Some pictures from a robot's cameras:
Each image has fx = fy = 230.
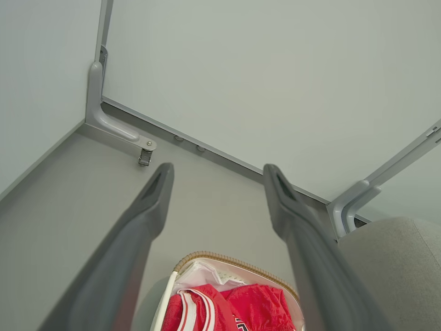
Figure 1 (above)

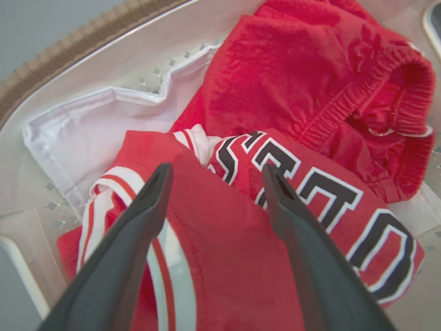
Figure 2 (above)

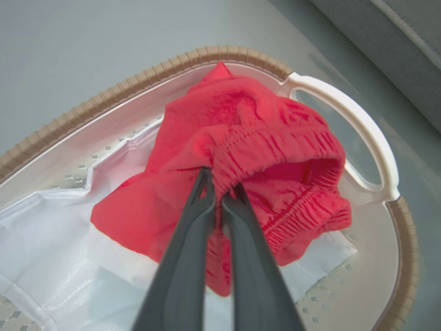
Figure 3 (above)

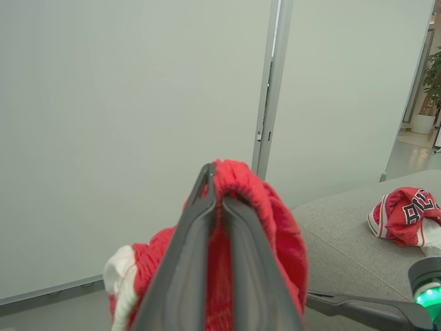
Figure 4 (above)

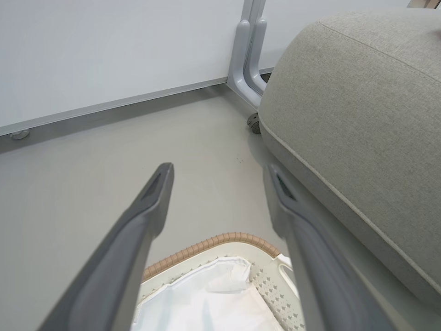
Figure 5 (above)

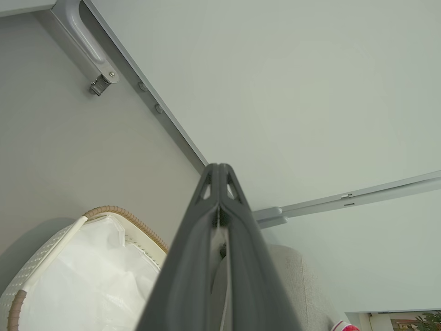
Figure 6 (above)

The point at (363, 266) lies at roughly forty-two inches from the camera.
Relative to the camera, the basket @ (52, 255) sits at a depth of eleven inches.
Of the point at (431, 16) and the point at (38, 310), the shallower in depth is the point at (38, 310).
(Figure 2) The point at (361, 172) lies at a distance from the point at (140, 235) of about six inches.
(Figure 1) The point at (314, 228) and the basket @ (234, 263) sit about seventeen inches from each other.
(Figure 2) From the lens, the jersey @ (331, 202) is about five inches away.
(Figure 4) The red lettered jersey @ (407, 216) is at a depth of seventeen inches.
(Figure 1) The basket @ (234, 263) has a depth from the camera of eighteen inches.
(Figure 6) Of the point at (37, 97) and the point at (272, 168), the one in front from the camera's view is the point at (37, 97).
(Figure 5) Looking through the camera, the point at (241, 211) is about nineteen inches away.
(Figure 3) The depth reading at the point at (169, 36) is thirteen inches.
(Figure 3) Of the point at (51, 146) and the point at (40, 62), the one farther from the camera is the point at (40, 62).
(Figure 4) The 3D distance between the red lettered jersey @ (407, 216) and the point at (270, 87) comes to twenty inches.
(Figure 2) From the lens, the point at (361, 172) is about six inches away.
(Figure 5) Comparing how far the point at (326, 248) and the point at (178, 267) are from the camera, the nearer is the point at (326, 248).
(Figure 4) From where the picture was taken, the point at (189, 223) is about three inches away.
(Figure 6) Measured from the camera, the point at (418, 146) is twenty-six inches away.
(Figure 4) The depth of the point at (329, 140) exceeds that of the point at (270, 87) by nine inches.
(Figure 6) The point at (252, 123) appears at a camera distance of twenty-seven inches.
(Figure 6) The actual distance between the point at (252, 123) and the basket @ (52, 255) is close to twenty-three inches.
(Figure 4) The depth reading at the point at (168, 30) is twenty-one inches.
